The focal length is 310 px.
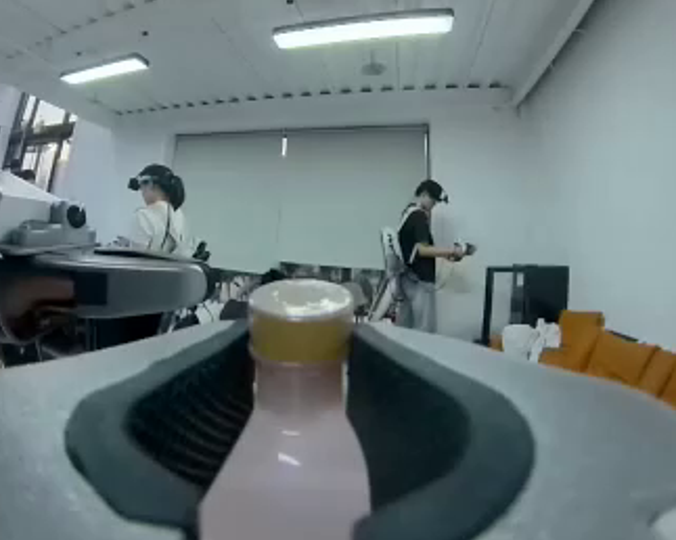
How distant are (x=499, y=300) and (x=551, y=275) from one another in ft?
1.75

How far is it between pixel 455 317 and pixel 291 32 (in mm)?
3337

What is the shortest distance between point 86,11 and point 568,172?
4699mm

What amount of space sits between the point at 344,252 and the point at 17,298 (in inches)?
151.55

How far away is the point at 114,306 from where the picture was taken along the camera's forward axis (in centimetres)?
15.9

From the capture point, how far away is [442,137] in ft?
11.39

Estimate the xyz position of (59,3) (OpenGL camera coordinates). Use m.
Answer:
(-2.456, 2.177, -1.437)

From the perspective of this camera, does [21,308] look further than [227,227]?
No

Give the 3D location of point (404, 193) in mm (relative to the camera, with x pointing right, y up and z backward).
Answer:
(831, 899, -3777)

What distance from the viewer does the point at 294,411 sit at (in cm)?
11.2

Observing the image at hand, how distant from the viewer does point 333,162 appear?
385.1 cm

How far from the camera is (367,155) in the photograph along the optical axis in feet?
12.41

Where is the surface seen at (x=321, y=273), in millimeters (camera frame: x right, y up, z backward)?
(-206, -43, -4032)

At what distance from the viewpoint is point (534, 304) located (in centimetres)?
267.3

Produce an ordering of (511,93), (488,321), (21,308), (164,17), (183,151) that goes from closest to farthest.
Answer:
1. (21,308)
2. (164,17)
3. (488,321)
4. (511,93)
5. (183,151)

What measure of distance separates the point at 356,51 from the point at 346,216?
6.437ft

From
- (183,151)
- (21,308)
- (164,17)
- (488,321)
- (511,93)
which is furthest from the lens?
(183,151)

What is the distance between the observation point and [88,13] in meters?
1.66

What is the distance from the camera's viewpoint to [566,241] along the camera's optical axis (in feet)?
8.84

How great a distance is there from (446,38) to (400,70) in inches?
27.12

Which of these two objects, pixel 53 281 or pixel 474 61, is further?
pixel 474 61

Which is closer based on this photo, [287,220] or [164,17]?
[164,17]

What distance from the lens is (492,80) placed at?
302.9 cm
